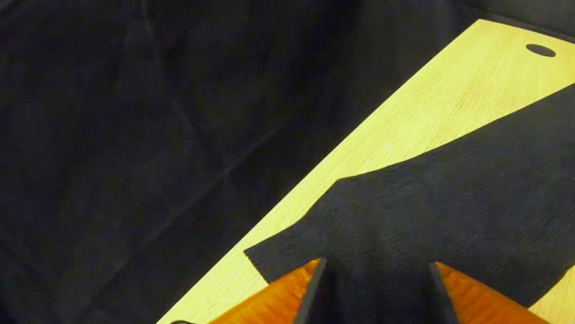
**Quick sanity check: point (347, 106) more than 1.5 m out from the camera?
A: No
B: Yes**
A

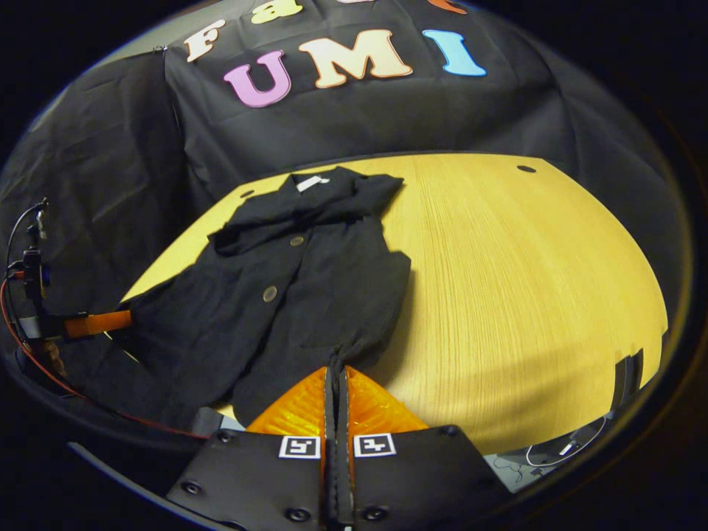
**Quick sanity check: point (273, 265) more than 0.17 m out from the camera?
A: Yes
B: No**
A

